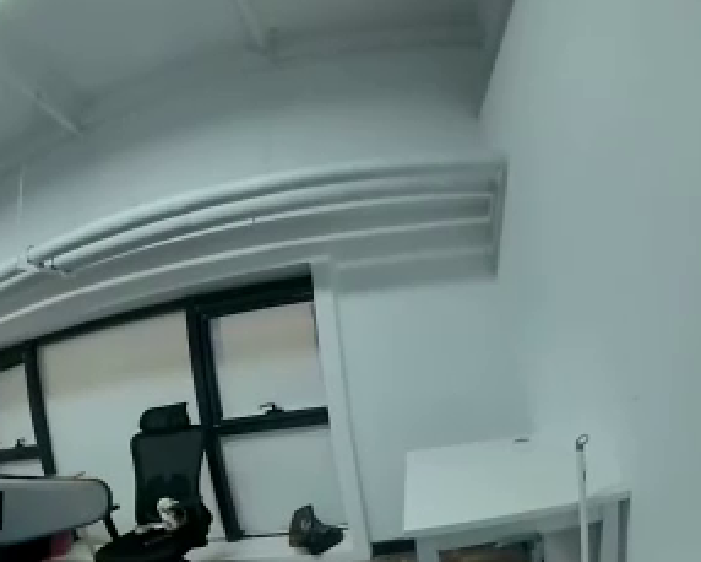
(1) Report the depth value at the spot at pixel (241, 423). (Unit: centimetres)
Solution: 241.5 centimetres.
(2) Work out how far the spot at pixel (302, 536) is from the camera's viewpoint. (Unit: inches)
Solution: 77.7 inches.
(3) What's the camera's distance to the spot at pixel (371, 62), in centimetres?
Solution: 240.5 centimetres.
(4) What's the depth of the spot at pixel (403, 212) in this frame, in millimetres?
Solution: 2264 millimetres.
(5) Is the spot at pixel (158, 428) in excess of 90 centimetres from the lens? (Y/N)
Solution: Y.
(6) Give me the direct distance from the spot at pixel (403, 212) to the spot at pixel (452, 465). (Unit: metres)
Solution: 1.515 metres.
